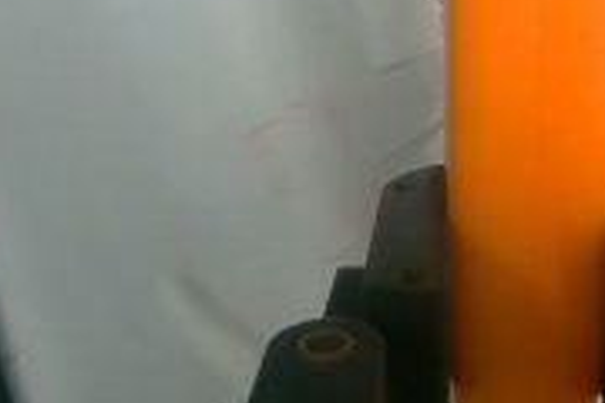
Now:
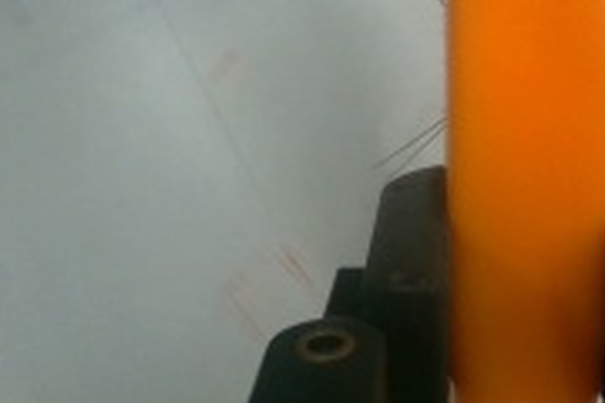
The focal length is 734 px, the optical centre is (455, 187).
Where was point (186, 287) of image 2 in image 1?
[207, 119]
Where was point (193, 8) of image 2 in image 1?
out of view
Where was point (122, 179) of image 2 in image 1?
out of view
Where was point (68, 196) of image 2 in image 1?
out of view
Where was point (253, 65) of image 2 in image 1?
out of view
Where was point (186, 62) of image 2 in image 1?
out of view
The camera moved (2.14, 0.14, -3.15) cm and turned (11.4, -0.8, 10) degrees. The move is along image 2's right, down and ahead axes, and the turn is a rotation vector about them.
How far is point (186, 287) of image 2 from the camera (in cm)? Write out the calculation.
Match in image 1: (207, 119)
Lens distortion: small
Without the rotation = (207, 119) rotated by (-11.4, 0.8, -10) degrees = (221, 308)
Parallax in x = 221 - 186 = 35 px
Pixels from centre = 221 - 455 = -234 px
Depth = (focal length * move right - pixels from centre * move ahead) / parallax = (734 * 2.14 - (-234) * (-3.15)) / 35 = (1570.76 - 737.1) / 35 = 833.66 / 35 = 23.8 cm
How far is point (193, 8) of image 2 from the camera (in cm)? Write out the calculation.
Match in image 1: out of view, so can't triangulate
Estimated depth ~ 27.0 cm
